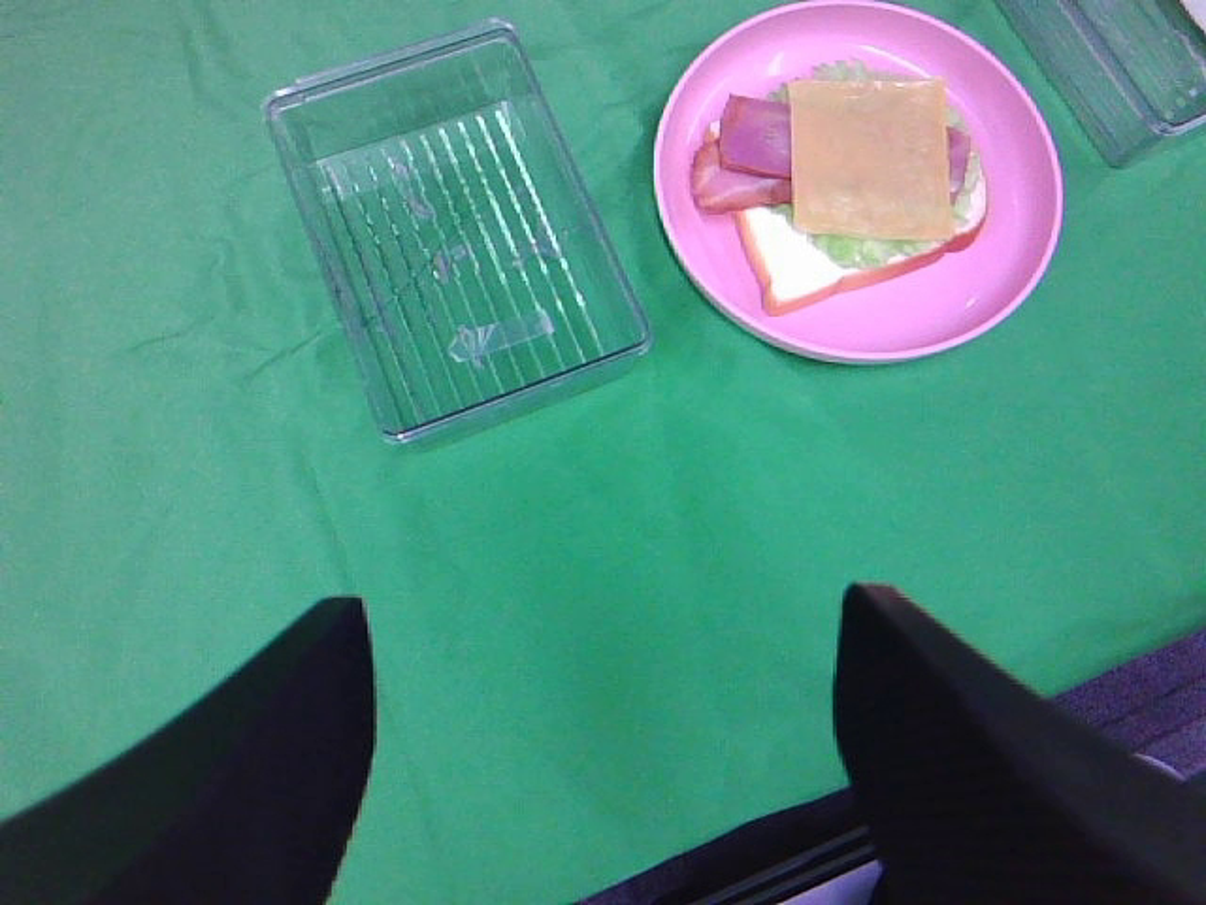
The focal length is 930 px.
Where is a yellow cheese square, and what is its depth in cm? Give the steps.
Location: (869, 140)
Edges: (792, 159), (948, 159)
Span in pixels = 948 - 792 = 156 px
Physical span ≈ 8.1 cm
Depth = focal length · physical span / span in pixels = 930 · 8.1 / 156 = 48.3 cm
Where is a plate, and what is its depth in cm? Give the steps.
Location: (939, 306)
Edges: (654, 181), (1061, 181)
Span in pixels = 1061 - 654 = 407 px
Physical span ≈ 21.0 cm
Depth = focal length · physical span / span in pixels = 930 · 21.0 / 407 = 48.0 cm
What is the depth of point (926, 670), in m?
0.09
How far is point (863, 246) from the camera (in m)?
0.47
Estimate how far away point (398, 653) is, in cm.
43.5
